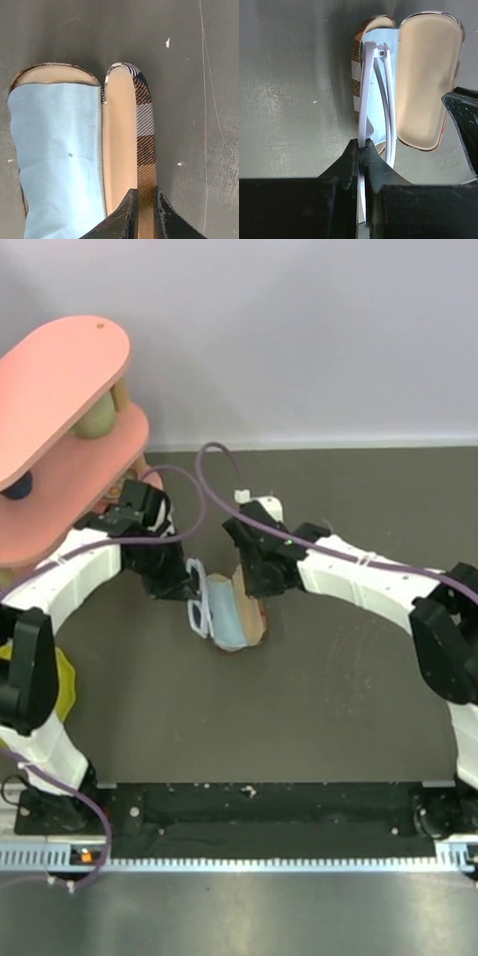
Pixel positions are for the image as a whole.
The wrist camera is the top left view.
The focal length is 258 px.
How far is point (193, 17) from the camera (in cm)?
17.4
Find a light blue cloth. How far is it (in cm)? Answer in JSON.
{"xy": [58, 169], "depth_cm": 18.1}
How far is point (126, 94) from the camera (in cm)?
15.1
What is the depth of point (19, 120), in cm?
17.0
